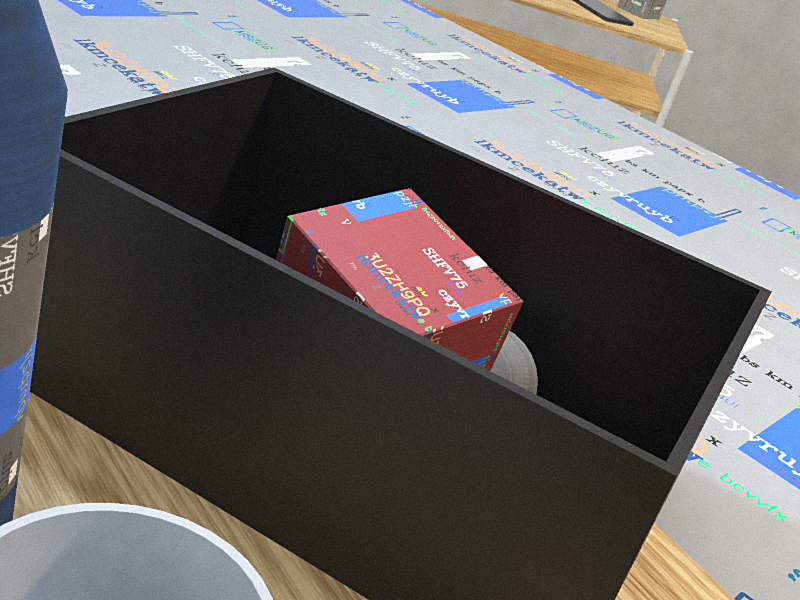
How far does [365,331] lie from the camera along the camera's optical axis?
15.37 inches

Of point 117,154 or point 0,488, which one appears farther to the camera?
point 117,154

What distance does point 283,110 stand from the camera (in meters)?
0.608

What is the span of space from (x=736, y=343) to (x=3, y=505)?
301 millimetres

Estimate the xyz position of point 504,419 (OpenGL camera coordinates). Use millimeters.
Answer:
(37, -42, -375)

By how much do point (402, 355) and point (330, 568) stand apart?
10.8 cm

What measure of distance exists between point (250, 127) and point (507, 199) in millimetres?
156

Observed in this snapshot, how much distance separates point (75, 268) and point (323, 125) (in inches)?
7.75

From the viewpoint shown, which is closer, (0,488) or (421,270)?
(0,488)

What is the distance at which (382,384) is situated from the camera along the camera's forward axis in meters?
0.395

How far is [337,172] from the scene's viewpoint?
0.605m

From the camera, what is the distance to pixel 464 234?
580 millimetres

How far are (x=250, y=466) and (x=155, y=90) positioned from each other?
1.665 ft

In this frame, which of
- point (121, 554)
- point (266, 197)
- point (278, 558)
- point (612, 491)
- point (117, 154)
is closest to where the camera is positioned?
point (121, 554)

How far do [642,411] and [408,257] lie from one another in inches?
7.50

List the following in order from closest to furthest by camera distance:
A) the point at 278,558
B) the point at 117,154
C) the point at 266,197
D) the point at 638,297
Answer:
the point at 278,558, the point at 117,154, the point at 638,297, the point at 266,197

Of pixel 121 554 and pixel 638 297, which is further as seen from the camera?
pixel 638 297

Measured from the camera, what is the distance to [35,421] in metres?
0.471

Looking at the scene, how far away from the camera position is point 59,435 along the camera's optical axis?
0.468m

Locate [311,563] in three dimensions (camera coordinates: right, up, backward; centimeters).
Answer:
(-3.7, -11.0, -44.1)

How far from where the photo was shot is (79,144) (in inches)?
18.77

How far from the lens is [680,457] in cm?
36.2

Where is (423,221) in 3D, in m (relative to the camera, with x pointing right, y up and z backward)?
(0.010, 0.035, -0.468)
